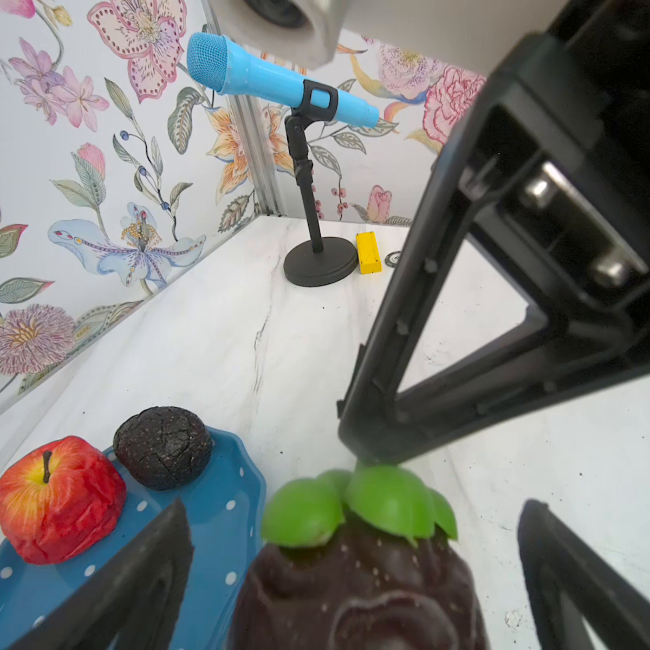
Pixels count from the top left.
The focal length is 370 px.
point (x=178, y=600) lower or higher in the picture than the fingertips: Lower.
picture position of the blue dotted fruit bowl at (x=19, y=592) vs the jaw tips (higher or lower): Lower.
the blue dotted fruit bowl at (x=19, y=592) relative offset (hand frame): Left: 229mm, then down: 181mm, then forward: 80mm.
